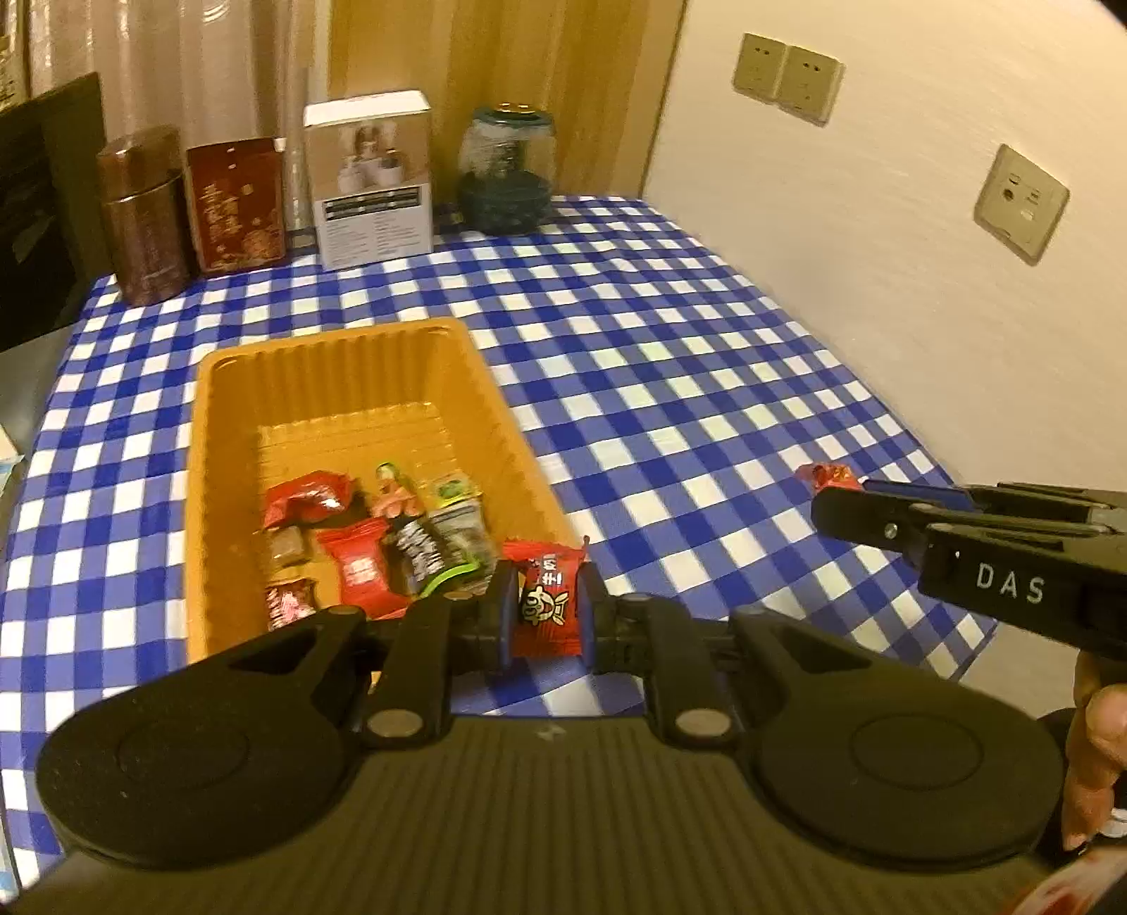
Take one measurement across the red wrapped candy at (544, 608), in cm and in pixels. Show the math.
Real size ≈ 3.4 cm
Opposite edges: (544, 541), (544, 657)
Size in the image = 657 − 541 = 116 px
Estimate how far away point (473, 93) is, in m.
0.590
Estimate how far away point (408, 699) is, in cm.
6.5
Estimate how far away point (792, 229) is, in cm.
58.1
